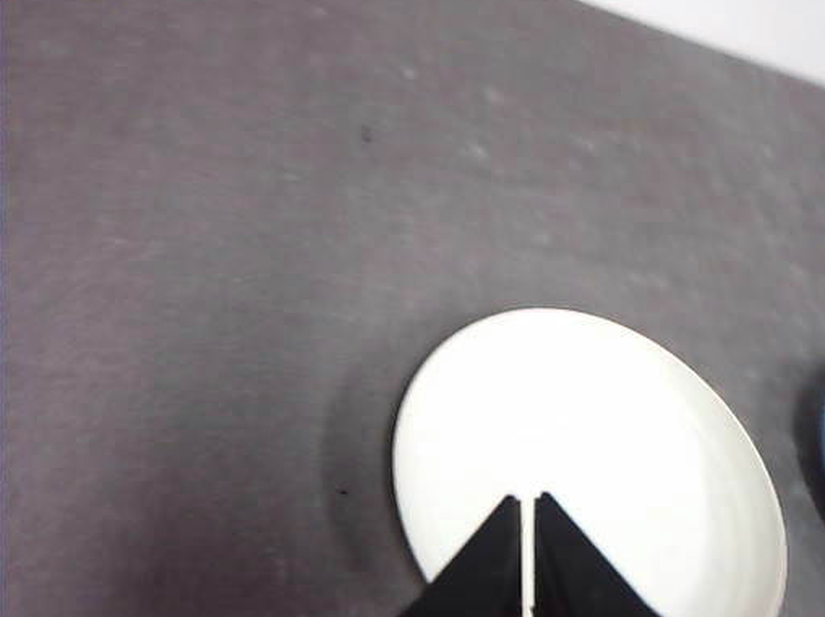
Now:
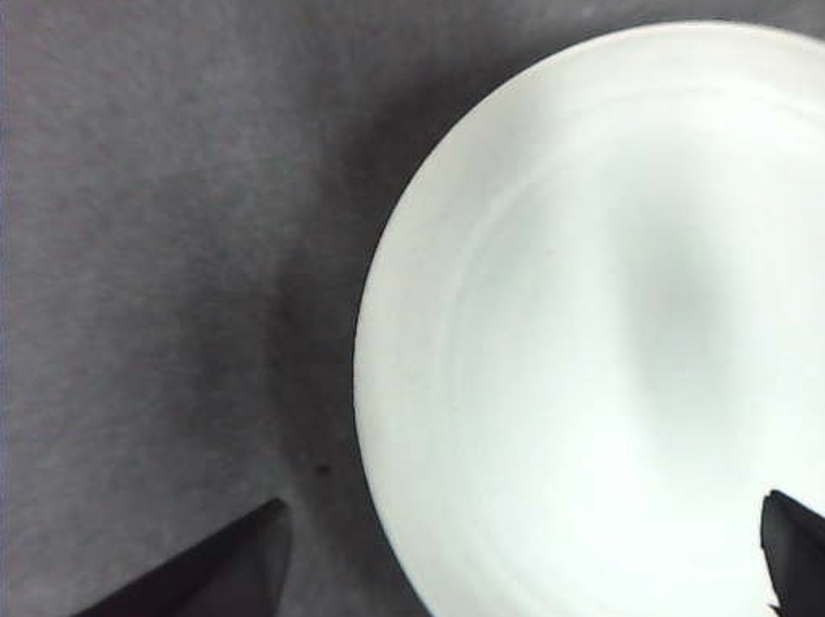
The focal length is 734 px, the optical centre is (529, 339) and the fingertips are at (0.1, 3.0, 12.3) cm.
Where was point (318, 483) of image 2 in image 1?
[339, 498]
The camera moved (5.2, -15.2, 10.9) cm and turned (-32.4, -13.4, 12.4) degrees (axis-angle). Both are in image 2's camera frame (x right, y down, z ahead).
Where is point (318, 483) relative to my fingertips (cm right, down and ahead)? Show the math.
Same point in image 1: (339, 498)
Lens distortion: small
Without the rotation = (339, 498) rotated by (32.4, 13.4, -12.4) degrees = (507, 91)
Disparity in y = 91 - 483 = -392 px
Pixels from centre = 91 - 339 = -248 px
Depth = (focal length * move down - pixels from centre * move ahead) / disparity = (734 * (-15.2) - (-248) * 10.9) / (-392) = (-11156.8 - (-2703.2)) / (-392) = -8453.6 / (-392) = 21.6 cm
Right of the camera = (x - centre x) * depth / focal length = (318 - 529) * 21.6 / 734 = -6.2 cm
Down from the camera = (y - centre y) * depth / focal length = (483 - 339) * 21.6 / 734 = 4.2 cm
From the fingertips = (right, down, depth) - fingertips = (-6.2, 4.2, 21.6) - (0.1, 3.0, 12.3) = (-6.3, 1.2, 9.3) cm
Between the fingers? no
